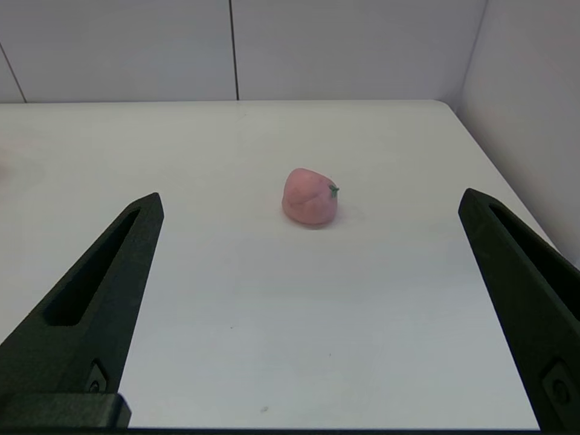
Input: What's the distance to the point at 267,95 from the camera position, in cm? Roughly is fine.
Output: 65 cm.
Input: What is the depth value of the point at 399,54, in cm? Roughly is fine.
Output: 61 cm.
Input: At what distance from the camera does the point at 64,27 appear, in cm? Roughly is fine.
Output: 58 cm.
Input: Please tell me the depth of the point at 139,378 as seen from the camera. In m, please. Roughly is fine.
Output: 0.27 m.
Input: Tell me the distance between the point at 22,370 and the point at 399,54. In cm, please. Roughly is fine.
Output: 65 cm.
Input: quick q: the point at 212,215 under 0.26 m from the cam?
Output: Nope.
